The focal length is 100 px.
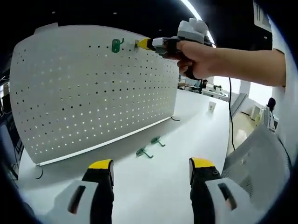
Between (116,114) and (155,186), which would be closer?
(155,186)

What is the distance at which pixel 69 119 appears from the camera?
19.6 centimetres

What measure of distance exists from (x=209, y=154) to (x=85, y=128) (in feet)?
1.36

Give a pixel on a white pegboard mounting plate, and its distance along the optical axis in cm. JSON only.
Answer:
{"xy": [93, 89], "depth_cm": 22.6}

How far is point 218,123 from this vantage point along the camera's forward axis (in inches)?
21.60

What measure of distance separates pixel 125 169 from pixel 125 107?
0.646 ft

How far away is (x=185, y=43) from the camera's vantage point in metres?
0.16

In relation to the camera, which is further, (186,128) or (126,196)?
(186,128)

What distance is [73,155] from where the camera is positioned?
221mm

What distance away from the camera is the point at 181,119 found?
56.4 centimetres

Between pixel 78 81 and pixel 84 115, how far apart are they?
9.5cm

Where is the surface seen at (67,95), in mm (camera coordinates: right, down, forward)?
(-207, -47, 176)

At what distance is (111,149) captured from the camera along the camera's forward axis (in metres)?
0.29

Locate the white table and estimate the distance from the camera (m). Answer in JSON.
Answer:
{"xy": [158, 186], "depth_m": 0.187}

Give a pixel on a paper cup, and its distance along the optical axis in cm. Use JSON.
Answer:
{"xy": [212, 106], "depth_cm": 74.8}

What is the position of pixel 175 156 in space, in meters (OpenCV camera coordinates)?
(0.077, 0.134, 0.288)

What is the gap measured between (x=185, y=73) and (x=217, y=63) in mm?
96

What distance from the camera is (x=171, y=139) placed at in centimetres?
37.4

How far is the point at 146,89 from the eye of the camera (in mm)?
367
